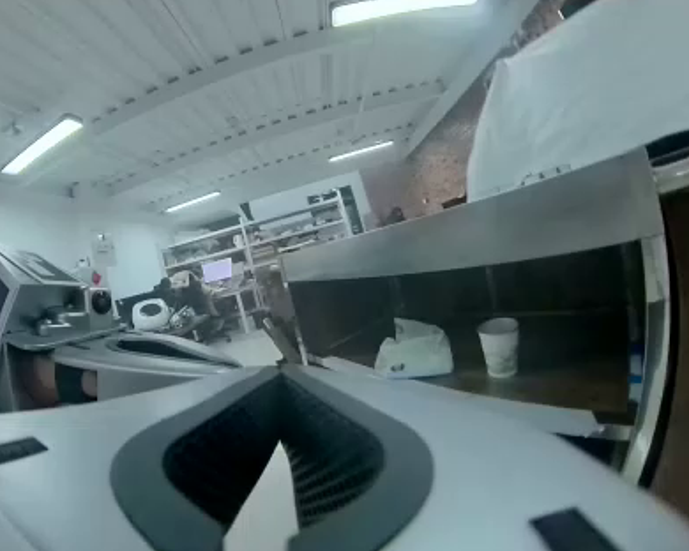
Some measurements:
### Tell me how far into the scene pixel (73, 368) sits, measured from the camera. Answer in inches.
3.7 inches

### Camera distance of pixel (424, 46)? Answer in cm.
198.0 centimetres

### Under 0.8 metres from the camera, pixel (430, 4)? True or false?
false

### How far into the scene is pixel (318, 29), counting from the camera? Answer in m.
1.560 metres

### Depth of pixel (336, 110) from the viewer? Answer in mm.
2648 millimetres

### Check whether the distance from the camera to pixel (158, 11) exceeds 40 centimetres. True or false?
true

